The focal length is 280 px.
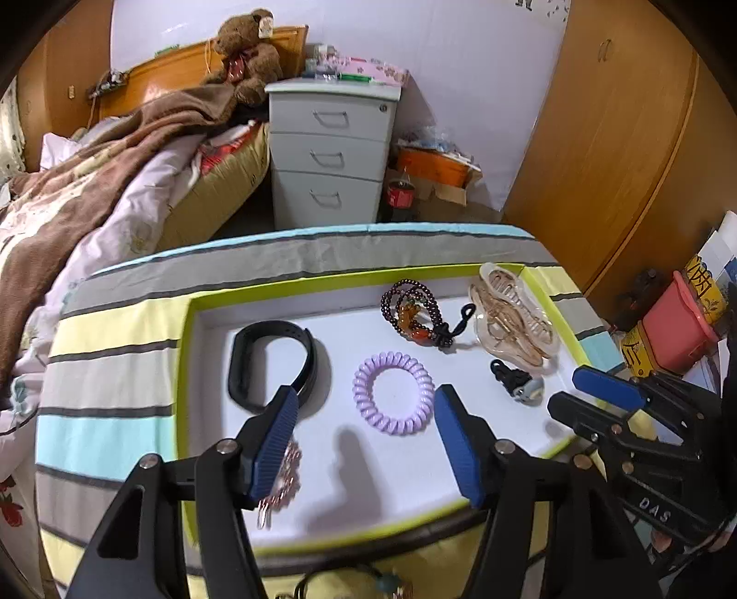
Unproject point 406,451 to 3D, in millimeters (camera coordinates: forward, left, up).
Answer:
(153, -25, -79)

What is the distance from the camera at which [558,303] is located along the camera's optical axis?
10.13 inches

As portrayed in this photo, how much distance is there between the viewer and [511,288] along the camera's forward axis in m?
0.20

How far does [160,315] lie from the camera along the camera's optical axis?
0.609ft

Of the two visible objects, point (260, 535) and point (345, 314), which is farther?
point (345, 314)

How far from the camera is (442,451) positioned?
0.507 ft

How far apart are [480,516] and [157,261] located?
338 millimetres

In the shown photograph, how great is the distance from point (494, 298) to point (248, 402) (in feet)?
0.59

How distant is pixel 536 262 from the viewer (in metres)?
0.30

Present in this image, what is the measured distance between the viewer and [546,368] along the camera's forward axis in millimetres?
202

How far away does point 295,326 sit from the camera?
179mm

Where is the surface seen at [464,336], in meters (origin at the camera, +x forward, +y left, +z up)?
(0.211, -0.078, -0.015)

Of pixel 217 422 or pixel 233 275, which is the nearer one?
pixel 217 422

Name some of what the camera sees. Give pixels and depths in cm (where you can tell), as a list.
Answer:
- purple spiral hair tie (394, 391)
- bed (92, 193)
- black wristband (272, 359): 17.8 cm
- dark bead bracelet (415, 313)
- wooden wardrobe (622, 161)
- bear-charm hair tie (517, 382)

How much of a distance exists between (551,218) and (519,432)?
948mm

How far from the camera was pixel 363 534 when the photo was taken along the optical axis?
0.319ft

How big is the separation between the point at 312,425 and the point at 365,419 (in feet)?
0.10
